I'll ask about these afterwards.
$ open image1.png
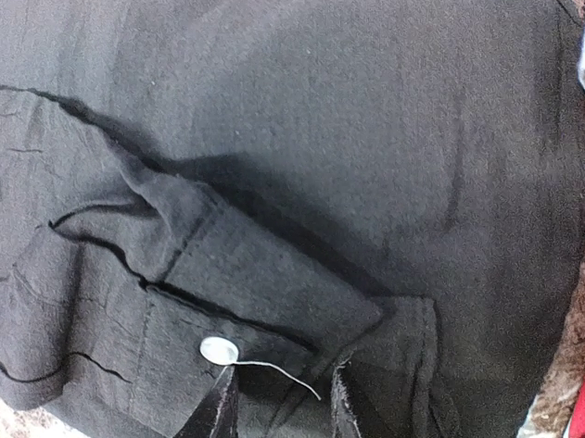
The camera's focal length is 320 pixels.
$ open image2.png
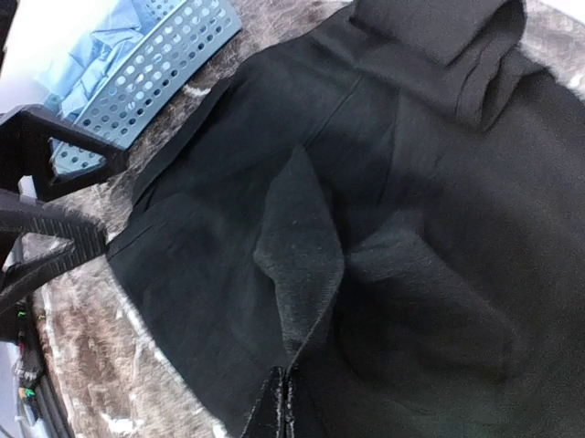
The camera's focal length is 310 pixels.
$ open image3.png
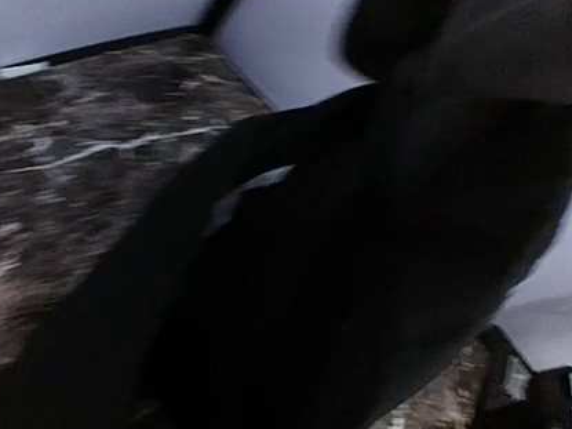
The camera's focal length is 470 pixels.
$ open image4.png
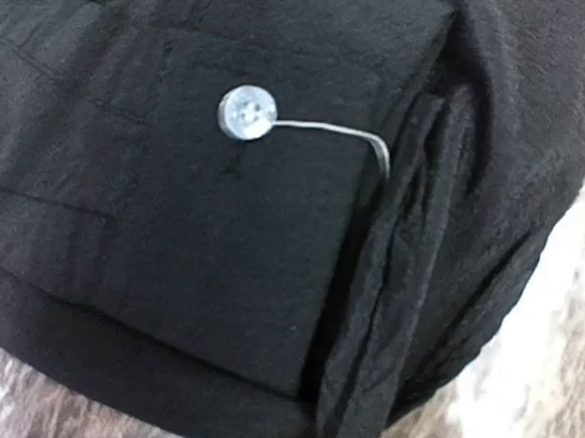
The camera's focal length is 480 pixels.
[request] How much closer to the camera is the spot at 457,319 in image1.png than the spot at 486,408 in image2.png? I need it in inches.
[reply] 1.7 inches
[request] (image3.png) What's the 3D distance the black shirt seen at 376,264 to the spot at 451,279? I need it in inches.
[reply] 1.7 inches
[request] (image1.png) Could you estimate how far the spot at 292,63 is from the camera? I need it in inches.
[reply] 3.7 inches
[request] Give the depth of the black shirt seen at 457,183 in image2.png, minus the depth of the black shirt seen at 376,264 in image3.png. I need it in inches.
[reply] -3.1 inches
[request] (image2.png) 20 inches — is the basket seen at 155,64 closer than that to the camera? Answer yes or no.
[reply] yes
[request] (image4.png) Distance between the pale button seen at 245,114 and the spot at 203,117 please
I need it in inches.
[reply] 0.4 inches
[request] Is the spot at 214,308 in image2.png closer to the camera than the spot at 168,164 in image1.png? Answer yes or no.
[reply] no
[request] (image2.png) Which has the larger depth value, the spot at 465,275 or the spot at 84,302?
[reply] the spot at 84,302
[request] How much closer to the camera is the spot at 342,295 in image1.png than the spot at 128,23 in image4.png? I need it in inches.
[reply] 1.1 inches
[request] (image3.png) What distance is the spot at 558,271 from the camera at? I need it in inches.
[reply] 26.0 inches
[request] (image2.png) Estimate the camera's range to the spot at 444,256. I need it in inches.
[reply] 6.6 inches
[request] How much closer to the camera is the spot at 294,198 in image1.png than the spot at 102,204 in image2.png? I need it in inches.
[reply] 9.4 inches
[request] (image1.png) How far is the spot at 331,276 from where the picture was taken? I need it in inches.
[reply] 3.4 inches
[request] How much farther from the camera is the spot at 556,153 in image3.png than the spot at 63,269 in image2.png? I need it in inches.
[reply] 4.0 inches
